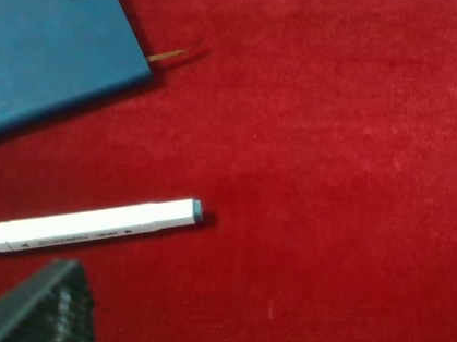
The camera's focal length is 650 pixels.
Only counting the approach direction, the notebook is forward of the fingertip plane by 39.6 cm.
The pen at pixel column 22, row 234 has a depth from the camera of 40.1 cm.
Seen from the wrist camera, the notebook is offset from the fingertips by 20.4 cm left.
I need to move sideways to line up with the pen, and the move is 18.2 cm left.
